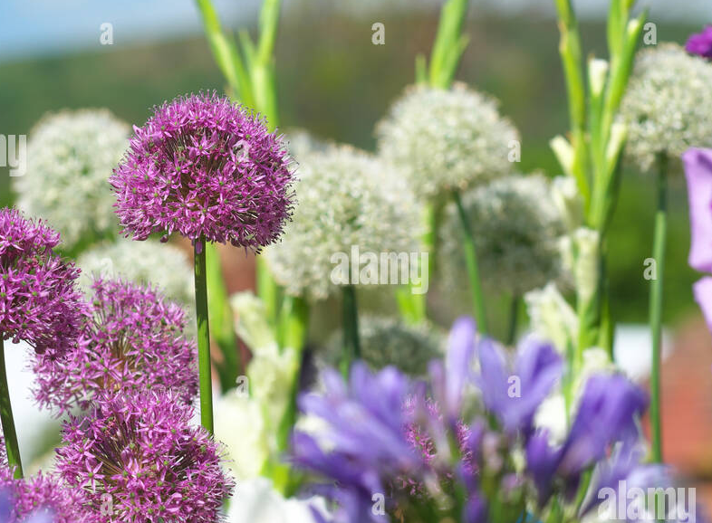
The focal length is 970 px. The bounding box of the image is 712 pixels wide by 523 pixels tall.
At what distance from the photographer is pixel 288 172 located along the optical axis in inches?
13.9

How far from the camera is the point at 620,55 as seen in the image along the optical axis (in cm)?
58

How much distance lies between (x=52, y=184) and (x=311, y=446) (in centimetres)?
65

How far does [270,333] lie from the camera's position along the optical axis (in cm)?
68

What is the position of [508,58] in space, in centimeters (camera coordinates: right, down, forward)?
(220, -292, 1407)

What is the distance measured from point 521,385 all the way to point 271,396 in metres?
0.36

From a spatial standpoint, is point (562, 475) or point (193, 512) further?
point (193, 512)

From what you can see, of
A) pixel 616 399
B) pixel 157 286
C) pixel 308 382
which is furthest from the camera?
pixel 308 382

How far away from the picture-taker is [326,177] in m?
0.71

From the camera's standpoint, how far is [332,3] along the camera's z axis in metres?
10.5

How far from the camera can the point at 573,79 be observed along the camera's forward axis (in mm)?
612

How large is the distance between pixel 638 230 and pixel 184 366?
7.05 metres

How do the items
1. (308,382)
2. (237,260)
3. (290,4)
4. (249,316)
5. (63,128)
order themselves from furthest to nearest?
(290,4), (237,260), (308,382), (63,128), (249,316)

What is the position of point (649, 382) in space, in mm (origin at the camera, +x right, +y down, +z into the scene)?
(260, 107, 848)

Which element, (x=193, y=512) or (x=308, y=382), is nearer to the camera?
(x=193, y=512)

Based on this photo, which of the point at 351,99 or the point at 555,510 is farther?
the point at 351,99

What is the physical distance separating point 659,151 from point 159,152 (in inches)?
19.2

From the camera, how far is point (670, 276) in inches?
283

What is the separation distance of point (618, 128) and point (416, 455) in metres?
0.39

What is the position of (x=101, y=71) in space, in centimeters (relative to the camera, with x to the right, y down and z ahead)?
(-524, -392, 2035)

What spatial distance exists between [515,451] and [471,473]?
0.01 metres

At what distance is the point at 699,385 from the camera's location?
13.1 feet

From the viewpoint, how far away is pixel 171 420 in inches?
12.4
